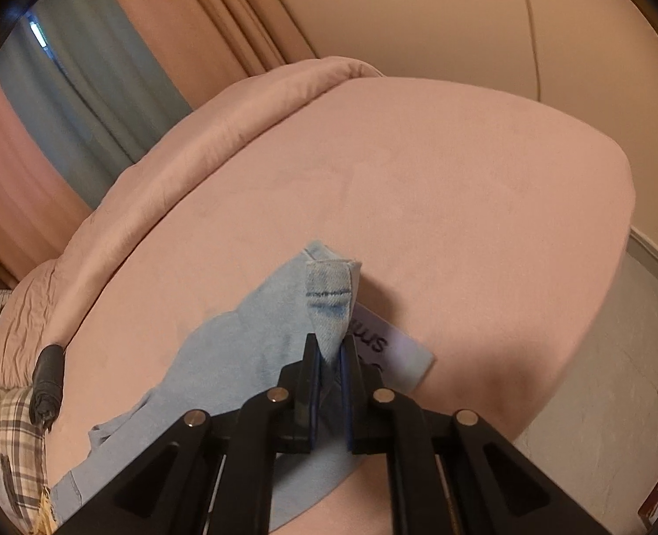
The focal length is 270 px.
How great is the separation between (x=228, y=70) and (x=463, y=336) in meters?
1.47

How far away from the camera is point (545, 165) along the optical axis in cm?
19.5

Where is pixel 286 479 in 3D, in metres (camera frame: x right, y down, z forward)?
(-0.029, 0.142, 0.138)

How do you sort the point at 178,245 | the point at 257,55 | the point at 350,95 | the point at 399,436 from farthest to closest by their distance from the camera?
the point at 257,55 → the point at 350,95 → the point at 178,245 → the point at 399,436

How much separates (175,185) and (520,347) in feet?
2.19

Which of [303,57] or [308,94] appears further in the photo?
[303,57]

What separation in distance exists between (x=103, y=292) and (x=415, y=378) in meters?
0.76

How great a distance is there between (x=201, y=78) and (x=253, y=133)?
0.90 m

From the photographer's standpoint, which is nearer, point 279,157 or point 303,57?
point 279,157

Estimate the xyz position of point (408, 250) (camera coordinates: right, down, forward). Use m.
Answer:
(0.064, -0.014, 0.212)

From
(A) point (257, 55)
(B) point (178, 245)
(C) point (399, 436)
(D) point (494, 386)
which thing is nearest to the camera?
(C) point (399, 436)

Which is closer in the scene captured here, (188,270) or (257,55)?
(188,270)

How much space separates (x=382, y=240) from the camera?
0.749 feet

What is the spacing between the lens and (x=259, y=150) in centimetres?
49.7

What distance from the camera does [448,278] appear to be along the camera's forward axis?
0.18 meters

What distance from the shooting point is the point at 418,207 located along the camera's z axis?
23.3 cm

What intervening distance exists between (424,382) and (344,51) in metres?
1.35

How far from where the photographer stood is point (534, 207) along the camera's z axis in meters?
0.18

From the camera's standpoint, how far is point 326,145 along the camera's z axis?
381 millimetres

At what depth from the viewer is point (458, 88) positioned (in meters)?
0.35

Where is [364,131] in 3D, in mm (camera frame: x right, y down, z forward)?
(52, -204, 363)

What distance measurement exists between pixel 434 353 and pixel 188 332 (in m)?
0.26

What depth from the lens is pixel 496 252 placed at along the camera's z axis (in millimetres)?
176
